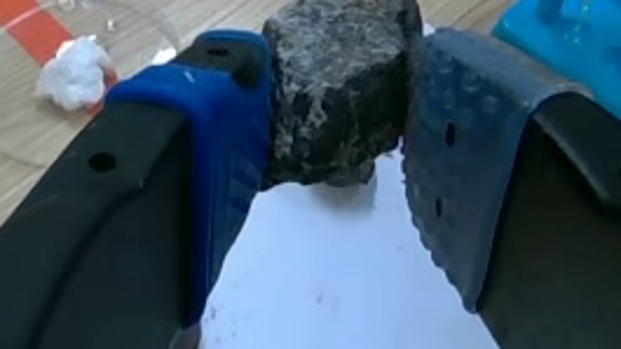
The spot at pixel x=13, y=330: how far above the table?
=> 22.6 centimetres
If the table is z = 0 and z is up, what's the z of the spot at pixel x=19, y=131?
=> 0.0 centimetres
